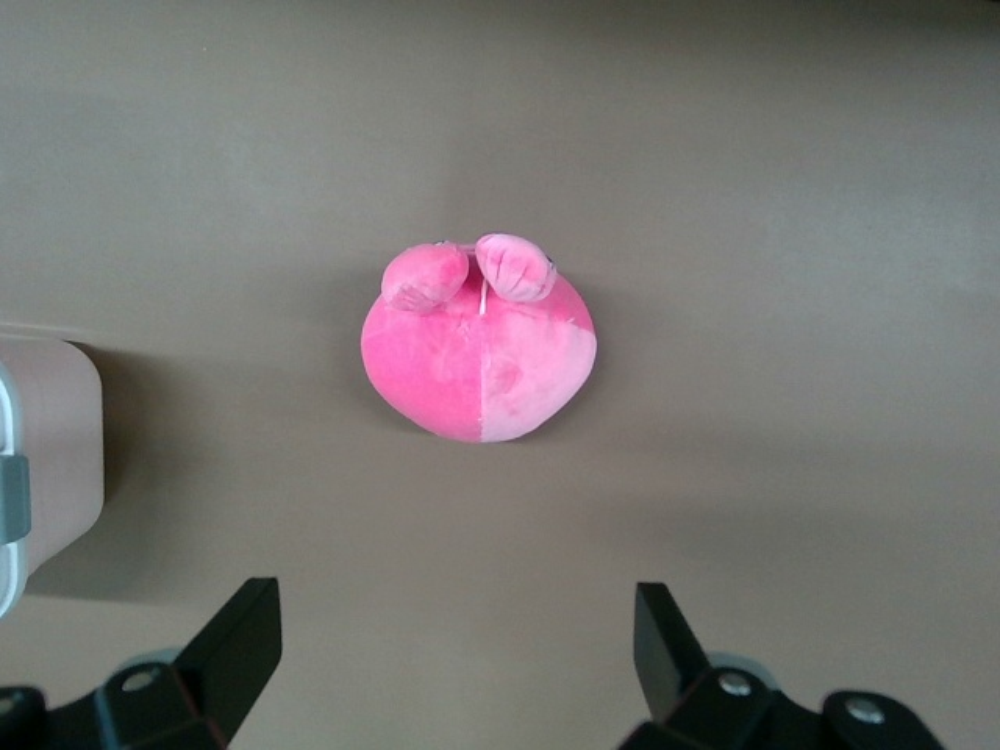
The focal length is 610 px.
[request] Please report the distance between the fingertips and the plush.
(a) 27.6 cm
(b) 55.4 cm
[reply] a
